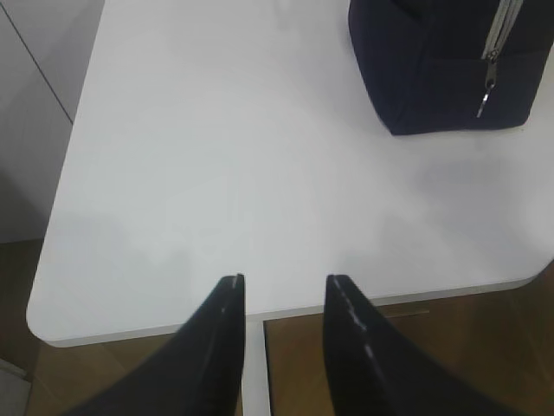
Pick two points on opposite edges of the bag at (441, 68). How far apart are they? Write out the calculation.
Real span ≈ 18.1 cm
Opposite edges: (359, 68), (544, 68)
Span in pixels = 544 − 359 = 185 px
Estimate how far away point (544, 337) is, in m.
1.037
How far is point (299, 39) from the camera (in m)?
0.543
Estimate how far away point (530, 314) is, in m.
1.071
